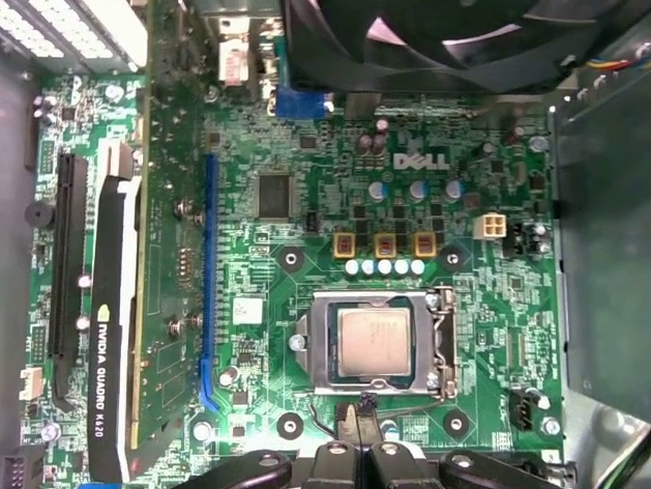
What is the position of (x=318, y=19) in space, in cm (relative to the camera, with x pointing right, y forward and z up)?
(-0.2, 12.0, 6.6)

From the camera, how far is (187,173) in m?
0.156

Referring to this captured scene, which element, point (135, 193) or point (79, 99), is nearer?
point (135, 193)

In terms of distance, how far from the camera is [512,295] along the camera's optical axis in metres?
0.192

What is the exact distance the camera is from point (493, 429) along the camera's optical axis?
0.610 feet

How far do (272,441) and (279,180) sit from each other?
119mm

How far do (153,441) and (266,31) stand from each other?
0.160 meters

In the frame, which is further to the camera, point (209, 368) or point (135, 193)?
point (209, 368)

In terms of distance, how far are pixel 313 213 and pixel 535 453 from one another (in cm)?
14.8

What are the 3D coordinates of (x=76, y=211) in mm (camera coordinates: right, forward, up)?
(-111, 181, 15)

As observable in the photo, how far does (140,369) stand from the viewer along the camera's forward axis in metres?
0.114

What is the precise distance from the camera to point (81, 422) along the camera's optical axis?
18.0cm

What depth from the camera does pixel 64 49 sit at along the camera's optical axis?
176 millimetres

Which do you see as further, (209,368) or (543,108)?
(543,108)

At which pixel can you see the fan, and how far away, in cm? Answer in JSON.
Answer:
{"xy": [431, 37], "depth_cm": 11.5}

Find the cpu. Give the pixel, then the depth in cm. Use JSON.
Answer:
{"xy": [374, 342], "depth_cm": 18.2}

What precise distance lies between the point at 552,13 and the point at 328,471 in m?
0.141

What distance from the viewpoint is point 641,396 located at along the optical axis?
0.501 ft

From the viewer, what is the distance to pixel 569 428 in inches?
7.70
